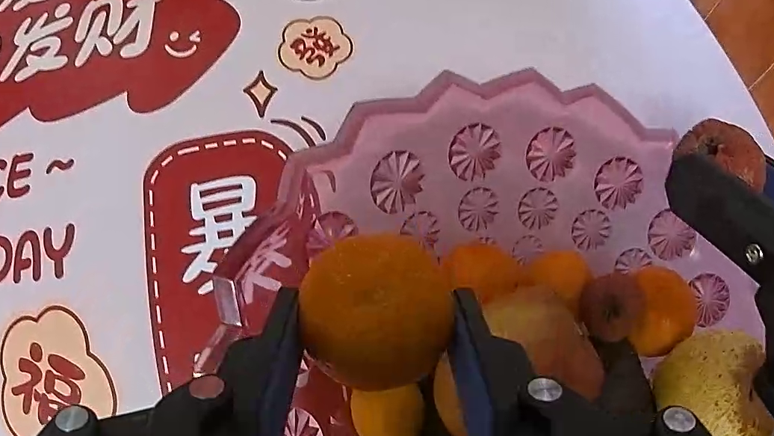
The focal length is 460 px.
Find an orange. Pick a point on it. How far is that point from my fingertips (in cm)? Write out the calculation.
Where the fingertips would meet: at (367, 306), depth: about 13.1 cm
Orange: at (377, 305), depth: about 9.8 cm
Ahead = object depth - fingertip depth = 9.8 - 13.1 = -3.3 cm
Right of the fingertips: about 0.2 cm
Down from the fingertips: about -0.9 cm
Straight-line distance = sqrt(ahead^2 + right^2 + down^2) = sqrt((-3.3)^2 + 0.2^2 + (-0.9)^2) = 3.4 cm
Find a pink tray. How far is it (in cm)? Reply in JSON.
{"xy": [518, 163], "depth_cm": 22.2}
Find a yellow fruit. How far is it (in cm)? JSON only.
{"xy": [390, 416], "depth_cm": 16.0}
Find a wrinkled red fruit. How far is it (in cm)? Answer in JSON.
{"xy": [610, 305], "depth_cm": 17.6}
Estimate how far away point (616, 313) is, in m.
0.174
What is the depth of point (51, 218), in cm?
22.4
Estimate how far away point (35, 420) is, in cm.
17.3
